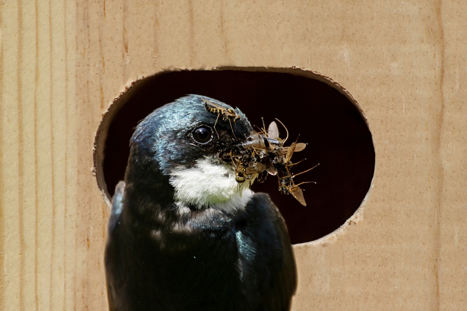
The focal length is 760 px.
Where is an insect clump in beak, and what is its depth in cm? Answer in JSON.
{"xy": [267, 160], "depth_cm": 16.9}
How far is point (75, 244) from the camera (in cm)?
17.8
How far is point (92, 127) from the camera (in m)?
0.18
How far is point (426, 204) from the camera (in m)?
0.18
